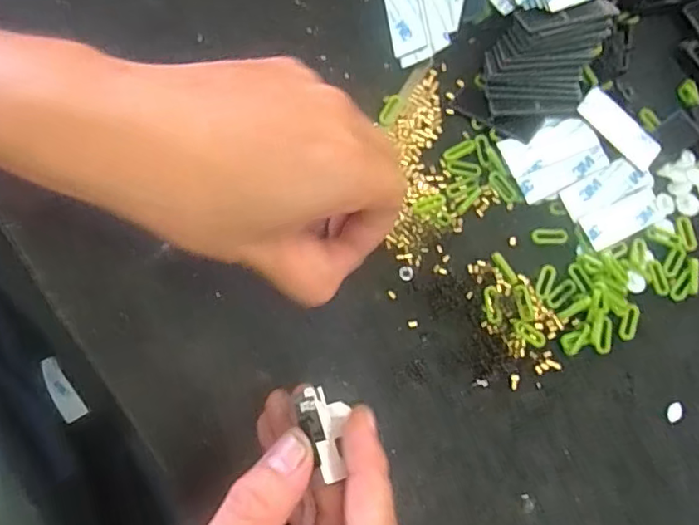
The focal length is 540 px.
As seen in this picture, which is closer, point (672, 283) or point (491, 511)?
point (491, 511)

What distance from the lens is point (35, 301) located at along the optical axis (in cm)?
40.3

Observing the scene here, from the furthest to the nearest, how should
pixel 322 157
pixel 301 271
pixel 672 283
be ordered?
1. pixel 672 283
2. pixel 301 271
3. pixel 322 157

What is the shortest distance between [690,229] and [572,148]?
0.261 feet

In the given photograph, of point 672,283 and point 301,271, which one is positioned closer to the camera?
point 301,271

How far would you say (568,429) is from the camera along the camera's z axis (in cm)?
27.5

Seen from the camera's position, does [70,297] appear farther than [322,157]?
Yes

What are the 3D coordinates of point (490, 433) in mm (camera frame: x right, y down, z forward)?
(71, 86, 274)

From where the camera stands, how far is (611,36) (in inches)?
11.93

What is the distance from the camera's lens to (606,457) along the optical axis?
27.4cm

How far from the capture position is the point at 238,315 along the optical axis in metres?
0.280

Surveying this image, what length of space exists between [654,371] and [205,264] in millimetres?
242

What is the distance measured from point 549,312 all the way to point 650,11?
19.1 cm

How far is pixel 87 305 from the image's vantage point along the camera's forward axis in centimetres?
27.8

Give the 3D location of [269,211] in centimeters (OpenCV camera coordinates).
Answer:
(-2.9, -1.9, 19.8)

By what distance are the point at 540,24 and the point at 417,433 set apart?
0.761 ft

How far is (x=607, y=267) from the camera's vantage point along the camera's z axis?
288 mm

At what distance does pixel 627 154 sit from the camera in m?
0.296

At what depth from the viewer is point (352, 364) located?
0.276 meters

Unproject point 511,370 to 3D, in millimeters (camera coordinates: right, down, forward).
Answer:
(84, 55, 279)

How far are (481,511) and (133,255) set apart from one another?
218 millimetres

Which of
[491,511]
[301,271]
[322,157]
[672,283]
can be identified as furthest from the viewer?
[672,283]

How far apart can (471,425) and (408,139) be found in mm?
157
